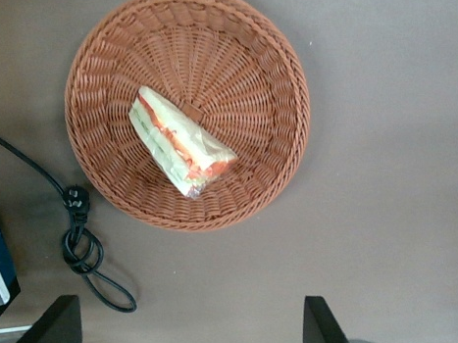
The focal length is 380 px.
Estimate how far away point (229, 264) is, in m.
0.59
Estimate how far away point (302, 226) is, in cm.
56.3
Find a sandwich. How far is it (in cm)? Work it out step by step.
Position in the image: (181, 141)
Edges: (155, 161), (191, 120)
Span in the image = √((191 − 155)² + (161 − 120)²) = 55 px
True span ≈ 6.5 cm
Distance = focal length × true span ÷ span in the image = 380 × 6.5 ÷ 55 = 44.9 cm
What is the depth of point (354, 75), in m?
0.49
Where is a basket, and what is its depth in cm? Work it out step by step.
Position in the image: (103, 68)
Edges: (65, 109), (309, 109)
Span in the image = 309 − 65 = 244 px
True span ≈ 29.1 cm
Distance = focal length × true span ÷ span in the image = 380 × 29.1 ÷ 244 = 45.3 cm
